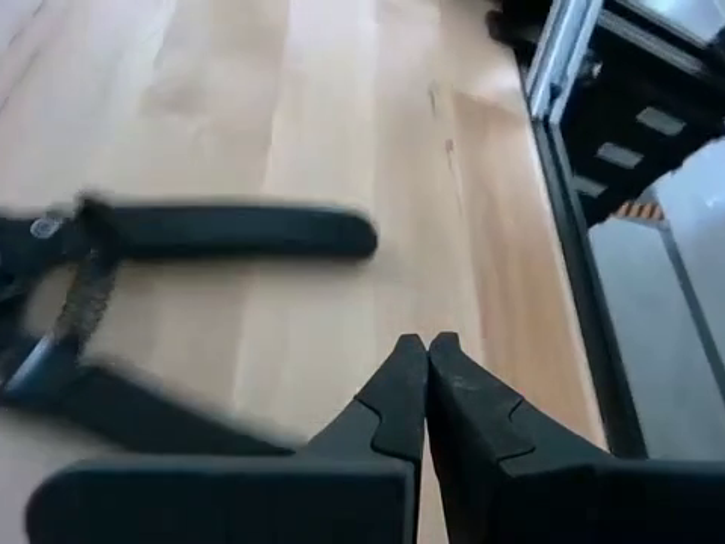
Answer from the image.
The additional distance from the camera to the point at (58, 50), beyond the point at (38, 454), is 5.8 centimetres.
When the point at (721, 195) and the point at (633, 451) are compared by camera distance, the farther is the point at (721, 195).
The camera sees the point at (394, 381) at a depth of 8.0 centimetres.
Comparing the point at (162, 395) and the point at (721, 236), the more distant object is the point at (721, 236).
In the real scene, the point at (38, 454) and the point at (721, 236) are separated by 241.7 centimetres, point to point.
